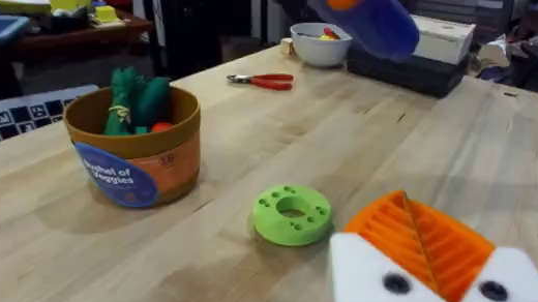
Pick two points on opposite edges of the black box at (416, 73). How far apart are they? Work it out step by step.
Actual size ≈ 24.7 cm
Edges: (347, 64), (460, 79)
Apparent size = √((460 - 347)² + (79 - 64)²) = 114 px
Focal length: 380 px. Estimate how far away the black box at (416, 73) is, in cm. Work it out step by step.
Distance = focal length × actual size / apparent size = 380 × 24.7 / 114 = 82.3 cm
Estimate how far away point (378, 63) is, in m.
0.806
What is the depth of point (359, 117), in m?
0.667
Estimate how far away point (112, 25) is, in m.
1.386
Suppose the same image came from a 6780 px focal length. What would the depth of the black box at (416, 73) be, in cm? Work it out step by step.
Distance = focal length × actual size / apparent size = 6780 × 24.7 / 114 = 1469.0 cm
